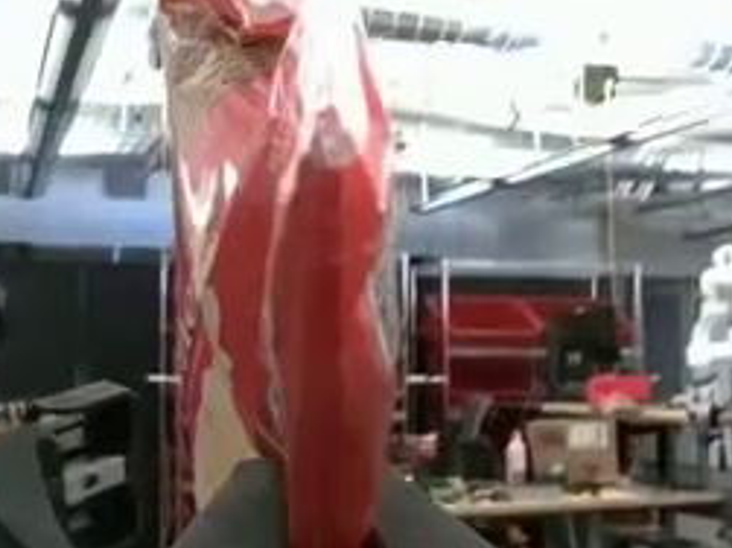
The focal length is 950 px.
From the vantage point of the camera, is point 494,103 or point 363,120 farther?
point 494,103

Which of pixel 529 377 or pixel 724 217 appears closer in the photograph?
pixel 529 377

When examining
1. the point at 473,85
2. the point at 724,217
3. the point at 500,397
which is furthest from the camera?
the point at 724,217

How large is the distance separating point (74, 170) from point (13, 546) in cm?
487.8

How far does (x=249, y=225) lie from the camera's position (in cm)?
10.0

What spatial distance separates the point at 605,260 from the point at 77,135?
2996 mm

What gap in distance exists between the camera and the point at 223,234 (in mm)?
103

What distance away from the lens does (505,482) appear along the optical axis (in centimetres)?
355.0

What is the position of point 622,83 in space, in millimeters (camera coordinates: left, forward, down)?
(-1307, 5330, -993)

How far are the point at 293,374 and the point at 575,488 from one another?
11.799 feet

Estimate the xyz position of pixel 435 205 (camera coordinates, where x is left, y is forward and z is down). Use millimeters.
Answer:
(-359, 5434, -374)

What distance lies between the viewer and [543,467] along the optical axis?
3.607 meters

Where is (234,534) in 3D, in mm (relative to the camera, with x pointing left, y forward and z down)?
(12, 81, 23)

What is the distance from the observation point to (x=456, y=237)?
5.417 metres

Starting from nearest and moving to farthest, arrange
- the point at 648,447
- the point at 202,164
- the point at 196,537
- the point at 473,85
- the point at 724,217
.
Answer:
the point at 196,537 → the point at 202,164 → the point at 648,447 → the point at 473,85 → the point at 724,217

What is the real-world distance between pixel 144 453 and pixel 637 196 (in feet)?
18.662

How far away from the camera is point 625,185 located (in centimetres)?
573.9

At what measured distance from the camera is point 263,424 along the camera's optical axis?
0.322 ft

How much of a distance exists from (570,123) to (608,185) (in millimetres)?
446

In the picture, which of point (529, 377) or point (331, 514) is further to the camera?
point (529, 377)

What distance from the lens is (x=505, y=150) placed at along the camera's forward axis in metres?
5.460

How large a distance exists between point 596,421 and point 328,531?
3.732m

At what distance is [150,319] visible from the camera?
3.909 metres
